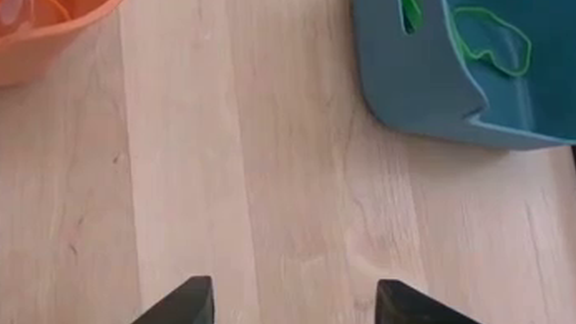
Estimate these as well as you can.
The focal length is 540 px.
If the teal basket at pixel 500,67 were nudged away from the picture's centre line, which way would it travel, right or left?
Right.

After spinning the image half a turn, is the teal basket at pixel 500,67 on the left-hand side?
Yes.

